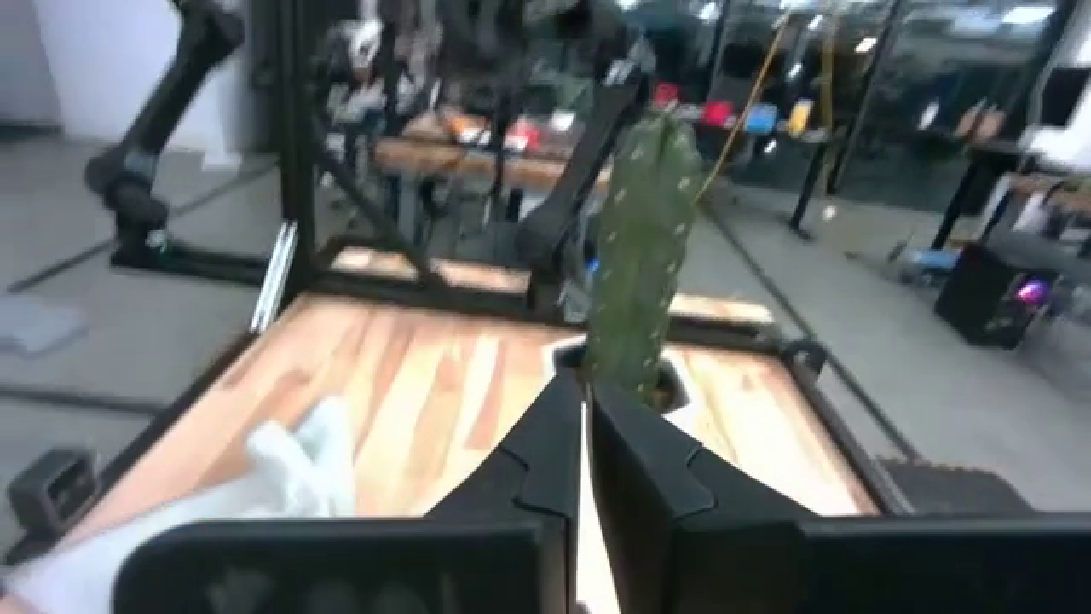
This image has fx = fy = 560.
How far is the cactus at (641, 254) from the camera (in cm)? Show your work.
Real size ~ 6.7 cm
Edges: (596, 244), (681, 264)
Size in pixels = sqrt((681 - 596)**2 + (264 - 244)**2) = 87 px
Depth = focal length * real size / size in pixels = 560 * 6.7 / 87 = 43.1 cm
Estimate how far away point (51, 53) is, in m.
3.72
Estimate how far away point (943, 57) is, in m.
4.17
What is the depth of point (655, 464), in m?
0.07
